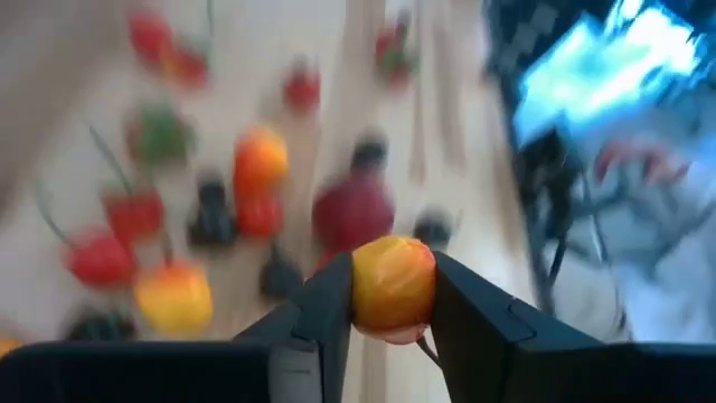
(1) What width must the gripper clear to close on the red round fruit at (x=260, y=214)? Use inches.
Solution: 0.9 inches, roughly.
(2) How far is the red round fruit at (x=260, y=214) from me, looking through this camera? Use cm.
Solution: It's about 19.3 centimetres away.
